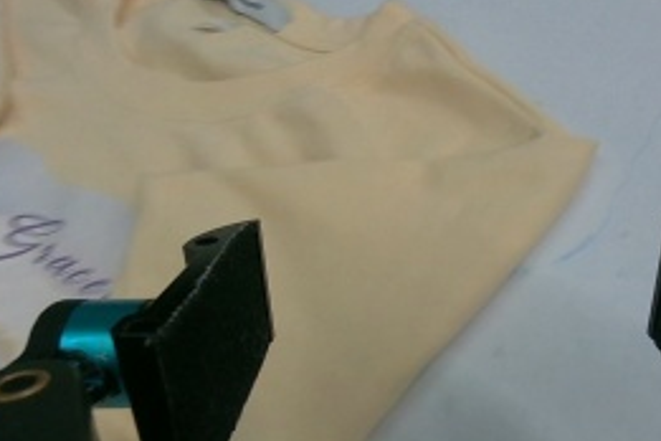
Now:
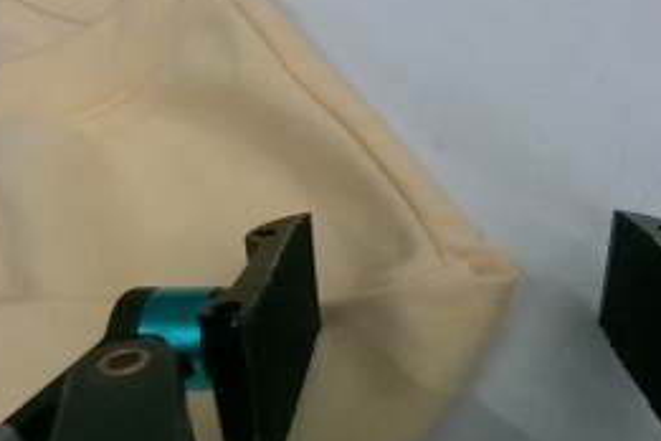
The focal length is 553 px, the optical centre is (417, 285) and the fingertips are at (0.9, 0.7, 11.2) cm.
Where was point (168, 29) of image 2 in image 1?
[388, 47]
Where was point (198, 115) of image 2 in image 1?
[408, 87]
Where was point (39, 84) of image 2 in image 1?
[314, 74]
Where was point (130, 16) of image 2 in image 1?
[366, 41]
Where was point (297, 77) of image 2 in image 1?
[468, 67]
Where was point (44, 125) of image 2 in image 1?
[321, 91]
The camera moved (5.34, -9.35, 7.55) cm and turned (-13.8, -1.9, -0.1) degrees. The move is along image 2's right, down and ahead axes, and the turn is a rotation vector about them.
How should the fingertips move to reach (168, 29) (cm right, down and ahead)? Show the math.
In image 1: (388, 47)
Lens distortion: small
With the camera's turn undone = (388, 47) rotated by (13.8, 1.9, 0.1) degrees = (404, -133)
Disparity in x = 404 - 168 = 236 px
Pixels from centre = 404 - 417 = -13 px
Depth = (focal length * move right - pixels from centre * move ahead) / disparity = (553 * 5.34 - (-13) * 7.55) / 236 = (2953.02 - (-98.15)) / 236 = 3051.17 / 236 = 12.9 cm
Right of the camera = (x - centre x) * depth / focal length = (168 - 417) * 12.9 / 553 = -5.8 cm
Down from the camera = (y - centre y) * depth / focal length = (29 - 285) * 12.9 / 553 = -6.0 cm
From the fingertips = (right, down, depth) - fingertips = (-5.8, -6.0, 12.9) - (0.9, 0.7, 11.2) = (-6.7, -6.7, 1.7) cm
Would the fingertips close on that exact spot? no
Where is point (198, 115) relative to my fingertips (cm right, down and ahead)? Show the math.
In image 1: (408, 87)
Lens distortion: small
With the camera's turn undone = (408, 87) rotated by (13.8, 1.9, 0.1) degrees = (427, -81)
Disparity in x = 427 - 198 = 229 px
Pixels from centre = 427 - 417 = 10 px
Depth = (focal length * move right - pixels from centre * move ahead) / disparity = (553 * 5.34 - 10 * 7.55) / 229 = (2953.02 - 75.5) / 229 = 2877.52 / 229 = 12.6 cm
Right of the camera = (x - centre x) * depth / focal length = (198 - 417) * 12.6 / 553 = -5.0 cm
Down from the camera = (y - centre y) * depth / focal length = (115 - 285) * 12.6 / 553 = -3.9 cm
From the fingertips = (right, down, depth) - fingertips = (-5.0, -3.9, 12.6) - (0.9, 0.7, 11.2) = (-5.9, -4.6, 1.4) cm
Would the fingertips close on that exact spot? no
